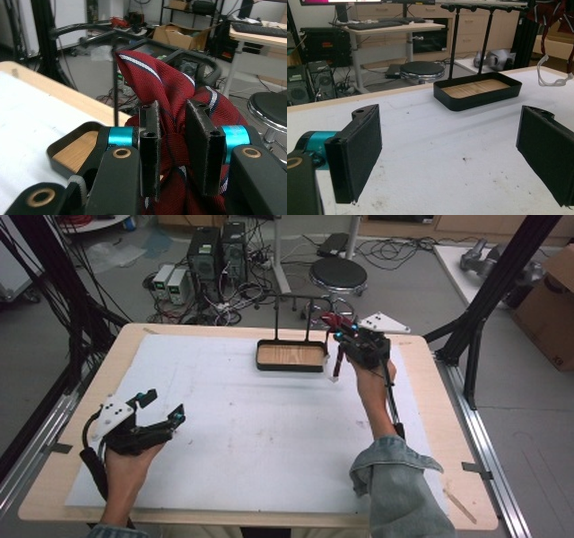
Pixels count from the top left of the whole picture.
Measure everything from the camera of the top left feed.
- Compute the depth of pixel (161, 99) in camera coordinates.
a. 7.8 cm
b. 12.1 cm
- b. 12.1 cm
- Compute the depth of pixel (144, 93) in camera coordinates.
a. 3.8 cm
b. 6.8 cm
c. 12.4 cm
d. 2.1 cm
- c. 12.4 cm
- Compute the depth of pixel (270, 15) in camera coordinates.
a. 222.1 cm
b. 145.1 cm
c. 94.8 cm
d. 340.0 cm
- a. 222.1 cm
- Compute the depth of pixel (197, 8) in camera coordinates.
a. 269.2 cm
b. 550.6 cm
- a. 269.2 cm
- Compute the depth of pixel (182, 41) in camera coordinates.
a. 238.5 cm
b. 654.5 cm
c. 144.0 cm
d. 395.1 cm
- a. 238.5 cm
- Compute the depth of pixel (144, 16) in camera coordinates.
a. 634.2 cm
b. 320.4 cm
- b. 320.4 cm
